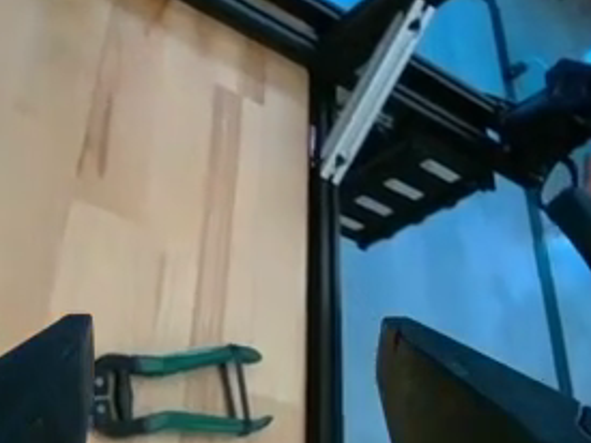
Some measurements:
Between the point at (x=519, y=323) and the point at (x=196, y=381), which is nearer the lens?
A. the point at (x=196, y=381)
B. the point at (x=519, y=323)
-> A
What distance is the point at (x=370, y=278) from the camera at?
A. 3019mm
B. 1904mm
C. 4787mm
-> B
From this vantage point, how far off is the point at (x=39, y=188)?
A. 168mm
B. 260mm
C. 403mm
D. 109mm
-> C
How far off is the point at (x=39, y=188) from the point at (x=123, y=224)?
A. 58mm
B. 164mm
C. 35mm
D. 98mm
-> A
